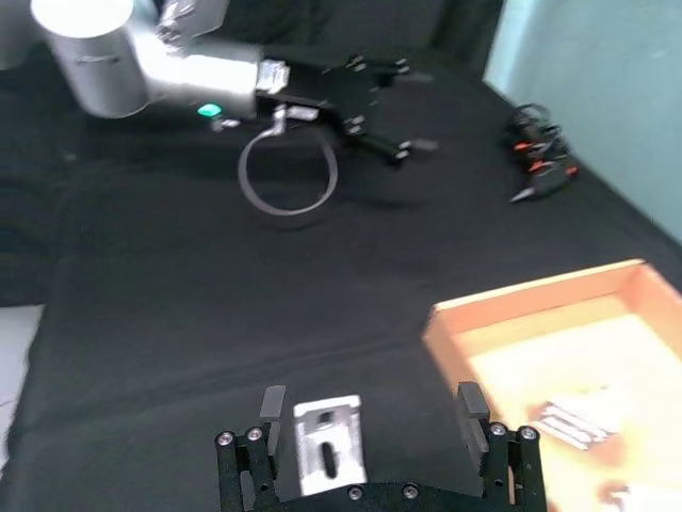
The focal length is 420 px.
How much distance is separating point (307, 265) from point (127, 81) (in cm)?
19.6

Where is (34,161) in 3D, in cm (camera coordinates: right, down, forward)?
(-64.8, -20.2, 88.1)

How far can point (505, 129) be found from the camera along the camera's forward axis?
1.707 feet

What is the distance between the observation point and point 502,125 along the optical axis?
0.587 m

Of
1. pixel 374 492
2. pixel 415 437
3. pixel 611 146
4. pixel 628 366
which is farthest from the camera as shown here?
pixel 611 146

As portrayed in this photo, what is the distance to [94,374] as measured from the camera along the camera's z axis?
274mm

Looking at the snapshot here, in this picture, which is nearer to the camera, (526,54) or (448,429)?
(448,429)

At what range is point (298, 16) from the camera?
761 millimetres

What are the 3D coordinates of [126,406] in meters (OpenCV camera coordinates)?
(-0.134, 0.094, 0.262)

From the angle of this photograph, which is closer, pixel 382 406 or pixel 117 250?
pixel 382 406

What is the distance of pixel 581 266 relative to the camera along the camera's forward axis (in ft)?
1.324

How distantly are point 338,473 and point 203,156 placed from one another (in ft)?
1.152

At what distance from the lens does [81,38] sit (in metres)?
0.271

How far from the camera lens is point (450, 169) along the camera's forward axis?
19.58 inches

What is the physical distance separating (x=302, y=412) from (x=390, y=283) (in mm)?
157

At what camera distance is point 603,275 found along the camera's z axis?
0.348 metres

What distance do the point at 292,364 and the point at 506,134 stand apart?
0.401 m

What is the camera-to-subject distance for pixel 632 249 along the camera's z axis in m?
0.429

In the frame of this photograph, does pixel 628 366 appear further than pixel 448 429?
Yes

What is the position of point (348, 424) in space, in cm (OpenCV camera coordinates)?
(0.5, 9.9, 24.9)

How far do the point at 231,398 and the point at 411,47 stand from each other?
0.733 metres

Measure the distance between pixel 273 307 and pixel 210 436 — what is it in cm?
10.5

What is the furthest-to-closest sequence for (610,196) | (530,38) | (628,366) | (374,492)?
1. (530,38)
2. (610,196)
3. (628,366)
4. (374,492)
